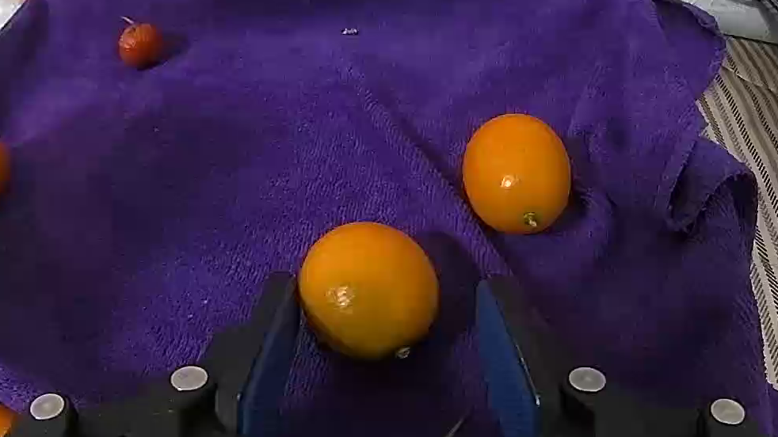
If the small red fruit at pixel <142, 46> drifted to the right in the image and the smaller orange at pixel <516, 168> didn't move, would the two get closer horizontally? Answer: yes
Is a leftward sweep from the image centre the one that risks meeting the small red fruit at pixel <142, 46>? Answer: yes
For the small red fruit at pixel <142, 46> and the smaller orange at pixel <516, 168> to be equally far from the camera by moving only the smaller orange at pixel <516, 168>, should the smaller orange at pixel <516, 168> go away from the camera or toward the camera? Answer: away from the camera
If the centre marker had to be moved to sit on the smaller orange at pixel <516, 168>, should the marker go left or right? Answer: right
